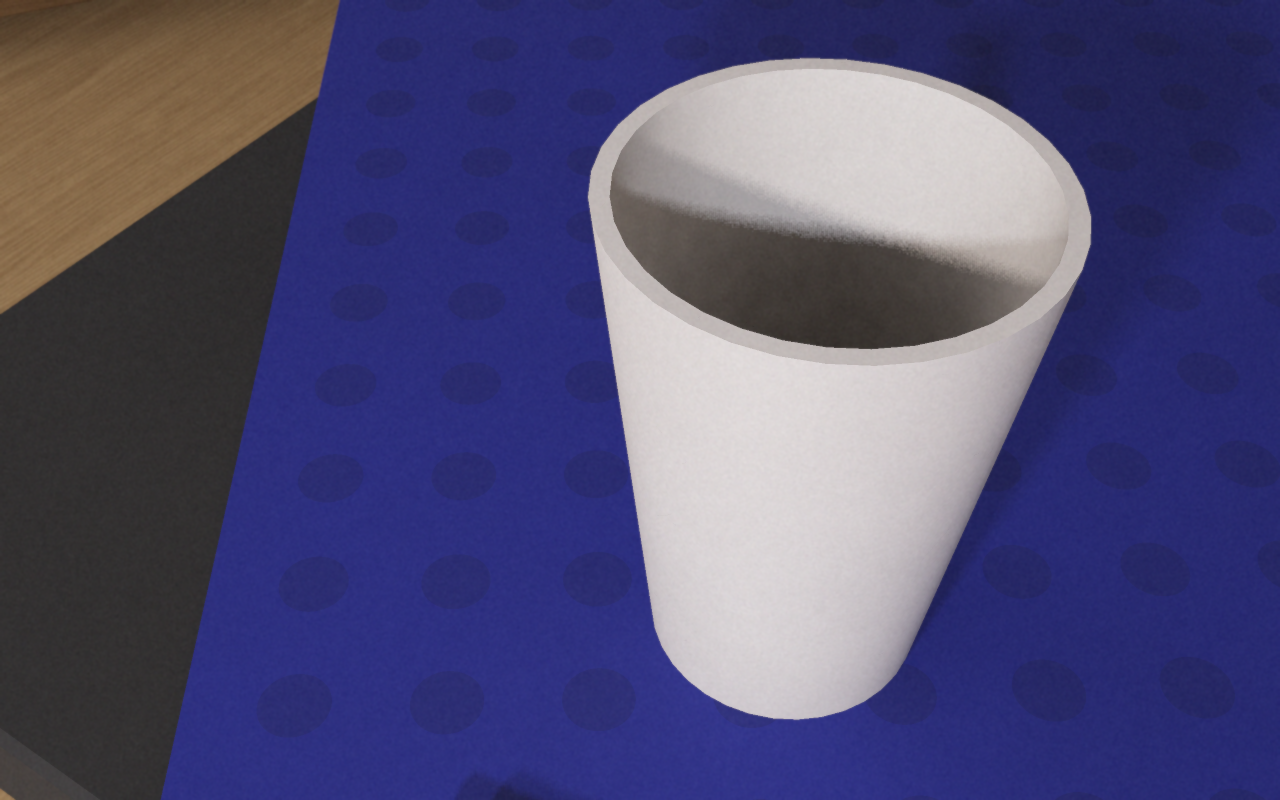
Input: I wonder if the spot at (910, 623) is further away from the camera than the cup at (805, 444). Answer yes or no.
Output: yes
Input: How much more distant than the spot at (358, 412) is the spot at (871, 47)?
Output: 10.3 cm
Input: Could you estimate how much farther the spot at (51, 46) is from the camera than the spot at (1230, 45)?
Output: 128.4 cm
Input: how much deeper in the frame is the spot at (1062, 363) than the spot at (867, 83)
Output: 9.2 cm
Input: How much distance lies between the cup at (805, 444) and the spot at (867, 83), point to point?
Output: 6.6 cm
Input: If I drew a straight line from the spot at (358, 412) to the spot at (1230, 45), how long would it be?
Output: 27.1 cm
